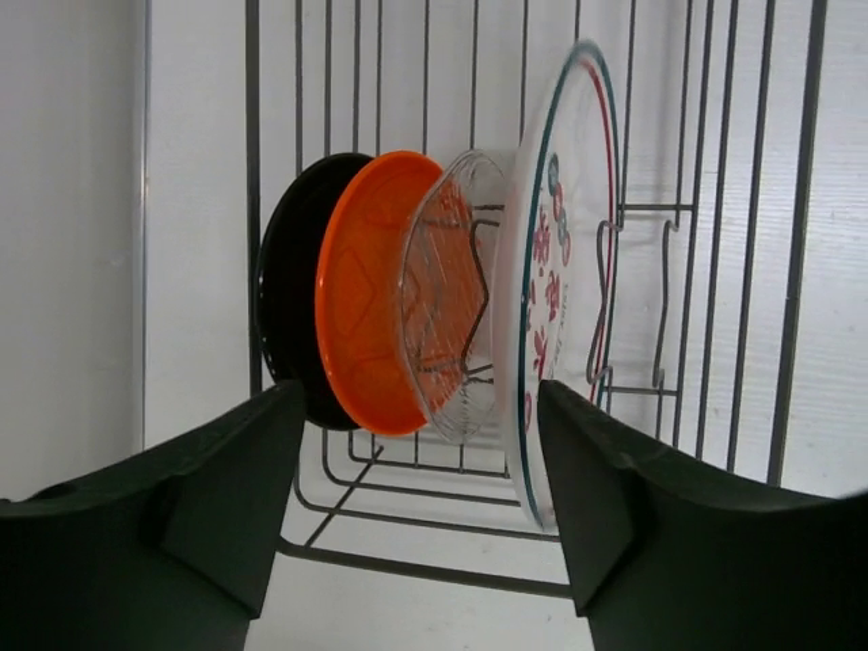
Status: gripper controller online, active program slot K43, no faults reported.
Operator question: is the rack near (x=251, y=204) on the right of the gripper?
no
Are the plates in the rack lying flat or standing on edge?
They are standing on edge.
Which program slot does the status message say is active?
K43
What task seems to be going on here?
The gripper seems to be placing dishes into a rack or taking them out.
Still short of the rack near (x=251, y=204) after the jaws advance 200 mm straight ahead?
no
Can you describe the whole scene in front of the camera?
A wire dish rack stands on a pale surface, holding a black dish, an orange dish, a clear dish and a white plate with a coloured rim and red decorations. Two dark gripper fingers reach in from the bottom of the view, with the open space between them facing the dishes.
